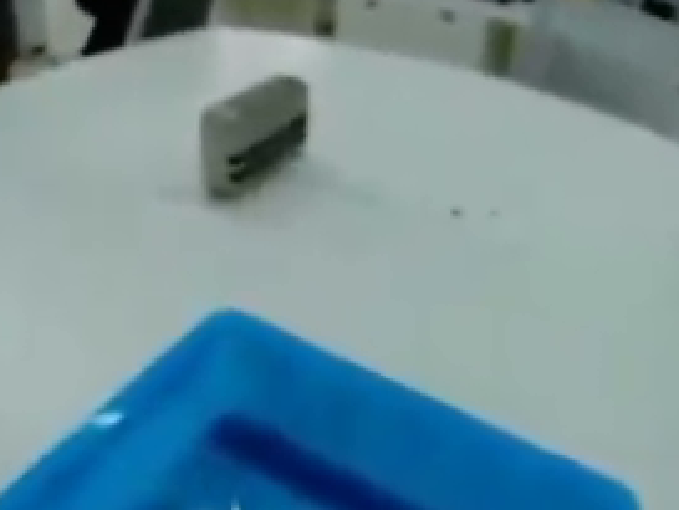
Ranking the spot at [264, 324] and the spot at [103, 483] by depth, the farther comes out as the spot at [264, 324].
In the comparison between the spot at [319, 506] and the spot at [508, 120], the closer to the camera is the spot at [319, 506].
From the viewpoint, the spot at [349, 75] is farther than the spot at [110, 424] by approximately 58.5 cm.
